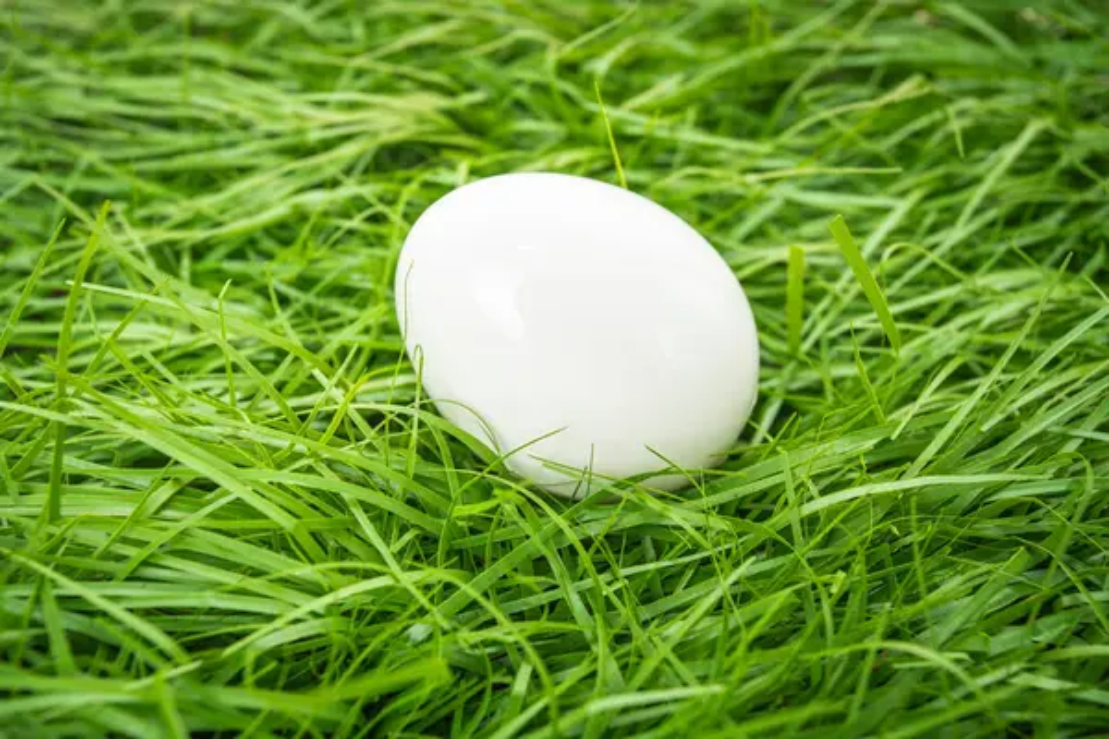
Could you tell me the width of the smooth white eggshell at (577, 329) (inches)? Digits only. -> 1.7
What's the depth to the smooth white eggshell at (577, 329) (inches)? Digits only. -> 7.4
